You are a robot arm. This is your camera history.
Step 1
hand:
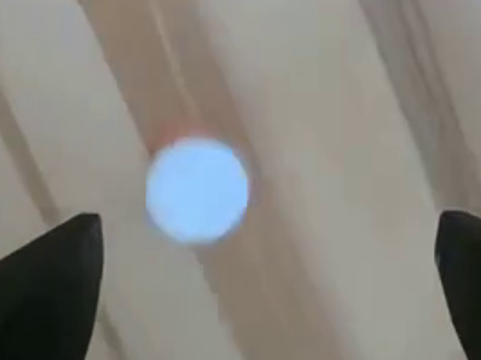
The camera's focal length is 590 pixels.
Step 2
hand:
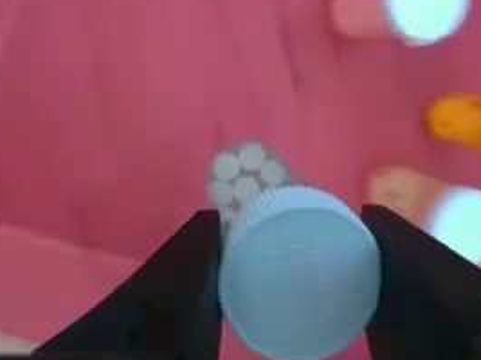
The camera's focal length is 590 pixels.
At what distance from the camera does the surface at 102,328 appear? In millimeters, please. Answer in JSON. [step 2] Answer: {"value_mm": 65}
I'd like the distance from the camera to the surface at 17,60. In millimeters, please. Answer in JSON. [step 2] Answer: {"value_mm": 223}
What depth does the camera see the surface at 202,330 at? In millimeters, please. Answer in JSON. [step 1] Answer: {"value_mm": 225}
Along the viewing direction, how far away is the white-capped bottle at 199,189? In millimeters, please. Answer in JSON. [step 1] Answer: {"value_mm": 149}
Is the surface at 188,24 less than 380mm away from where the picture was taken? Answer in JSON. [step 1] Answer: {"value": true}
